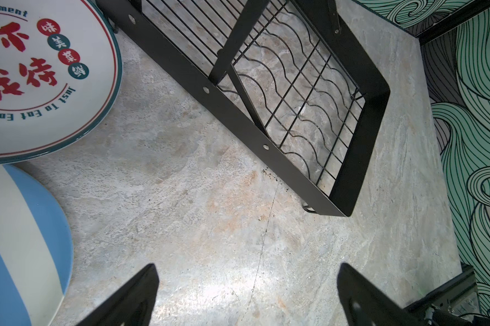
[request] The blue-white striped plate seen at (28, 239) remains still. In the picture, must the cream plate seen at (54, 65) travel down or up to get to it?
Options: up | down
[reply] down
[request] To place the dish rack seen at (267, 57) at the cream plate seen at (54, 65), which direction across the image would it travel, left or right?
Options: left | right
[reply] left
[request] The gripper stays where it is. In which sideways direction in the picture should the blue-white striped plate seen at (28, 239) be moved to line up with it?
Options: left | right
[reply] right
